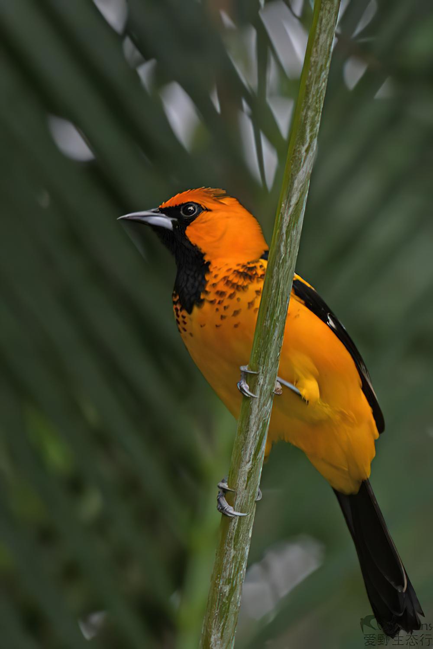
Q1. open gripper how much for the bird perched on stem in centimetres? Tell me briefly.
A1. Maybe 5.6 cm.

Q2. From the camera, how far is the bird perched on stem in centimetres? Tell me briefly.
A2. Roughly 41.2 cm.

